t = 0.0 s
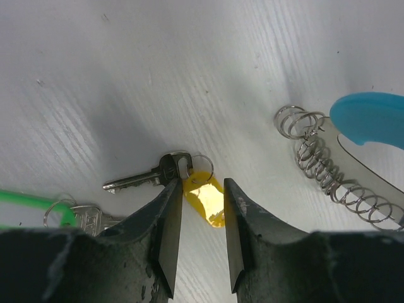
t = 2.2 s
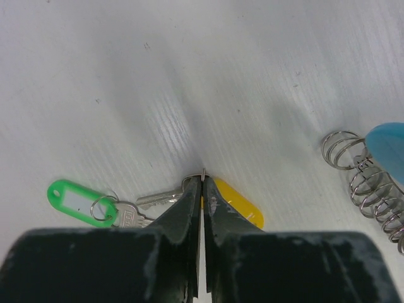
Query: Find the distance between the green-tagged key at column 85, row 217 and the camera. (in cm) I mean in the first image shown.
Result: Approximately 14 cm
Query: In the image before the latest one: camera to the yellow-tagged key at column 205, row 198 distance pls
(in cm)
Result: Approximately 16 cm
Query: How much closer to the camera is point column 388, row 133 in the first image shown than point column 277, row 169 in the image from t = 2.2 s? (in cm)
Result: 5 cm
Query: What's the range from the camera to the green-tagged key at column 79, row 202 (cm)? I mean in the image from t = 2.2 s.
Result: Approximately 16 cm
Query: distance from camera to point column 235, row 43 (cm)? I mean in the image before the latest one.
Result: Approximately 14 cm
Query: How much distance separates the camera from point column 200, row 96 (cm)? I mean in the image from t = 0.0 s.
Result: Approximately 14 cm
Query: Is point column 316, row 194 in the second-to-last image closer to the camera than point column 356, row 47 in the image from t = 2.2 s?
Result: No
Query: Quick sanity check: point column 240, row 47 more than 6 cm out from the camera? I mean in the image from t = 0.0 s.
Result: Yes
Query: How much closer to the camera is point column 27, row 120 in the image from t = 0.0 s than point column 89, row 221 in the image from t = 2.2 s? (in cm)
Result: 5 cm
